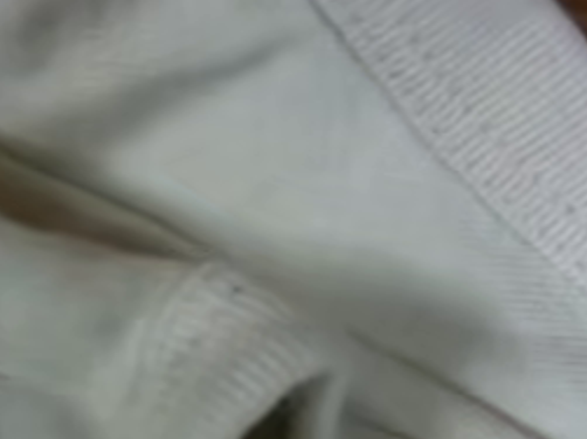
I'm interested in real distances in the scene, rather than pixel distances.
Straight-line distance, the spot at pixel x=574, y=89 to the spot at pixel x=415, y=239: 0.020 m.
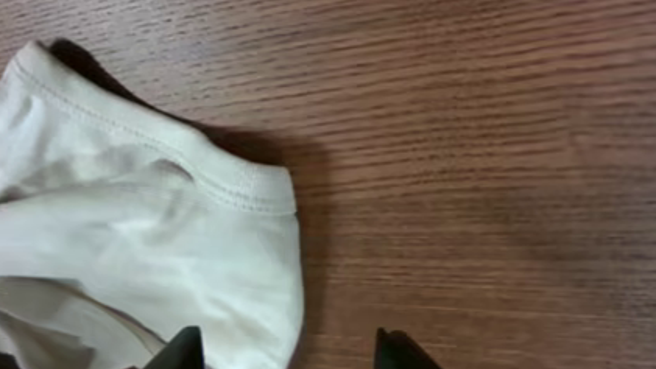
Straight-line distance, the spot at pixel x=77, y=351 to the spot at pixel x=514, y=66: 0.201 m.
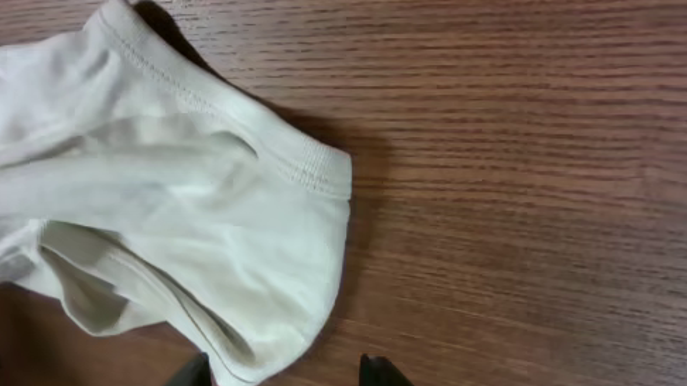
Straight-line distance, the spot at pixel x=399, y=308 to the spot at pixel x=191, y=209: 0.087 m.
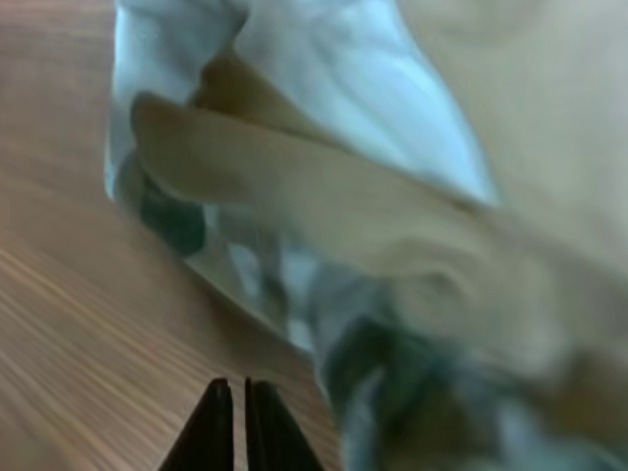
Straight-line distance, the spot at pixel x=559, y=49 to the spot at pixel x=267, y=103: 0.080 m.
